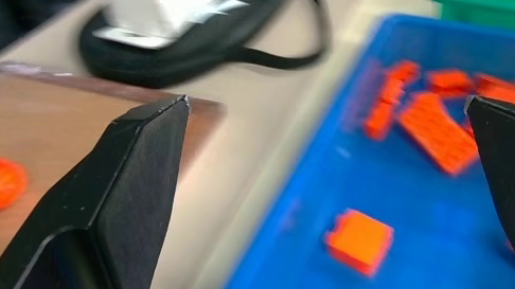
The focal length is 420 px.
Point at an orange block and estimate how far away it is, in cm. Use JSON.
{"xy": [360, 240], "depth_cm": 24.7}
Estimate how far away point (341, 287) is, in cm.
24.0
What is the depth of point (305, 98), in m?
0.378
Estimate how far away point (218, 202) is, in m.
0.296
